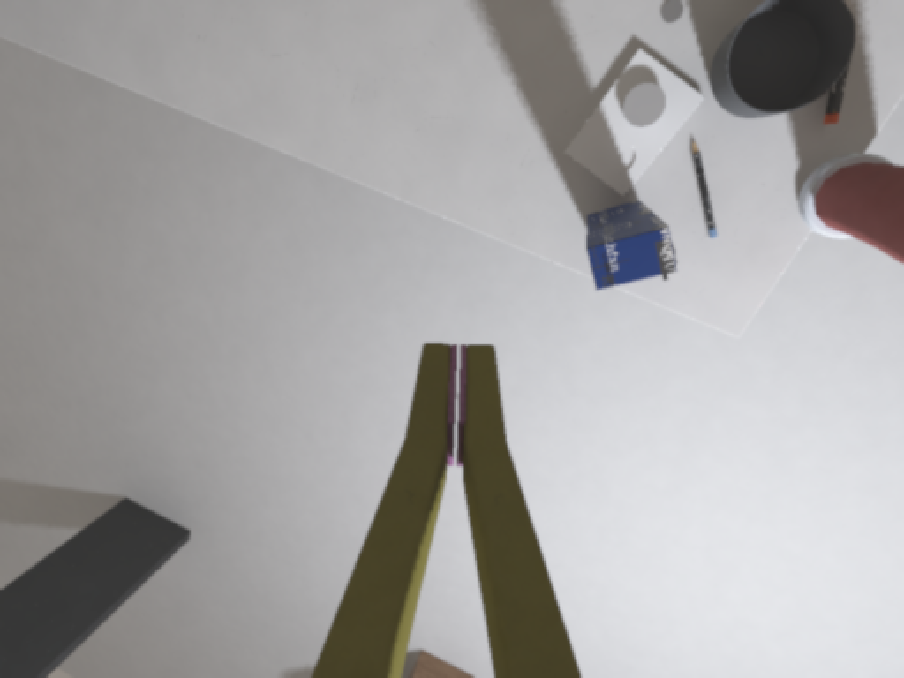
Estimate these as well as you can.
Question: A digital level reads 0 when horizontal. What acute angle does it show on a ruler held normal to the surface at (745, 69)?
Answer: 90°

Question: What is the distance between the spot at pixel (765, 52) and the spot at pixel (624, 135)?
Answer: 0.16 m

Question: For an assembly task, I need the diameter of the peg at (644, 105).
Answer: 0.05 m

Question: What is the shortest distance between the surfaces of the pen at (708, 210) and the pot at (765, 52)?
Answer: 0.04 m

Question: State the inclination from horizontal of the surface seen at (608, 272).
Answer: 0°

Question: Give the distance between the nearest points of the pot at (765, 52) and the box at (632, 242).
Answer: 0.13 m

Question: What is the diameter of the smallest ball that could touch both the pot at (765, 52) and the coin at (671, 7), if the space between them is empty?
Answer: 0.05 m

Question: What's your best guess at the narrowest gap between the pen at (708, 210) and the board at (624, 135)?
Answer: 0.02 m

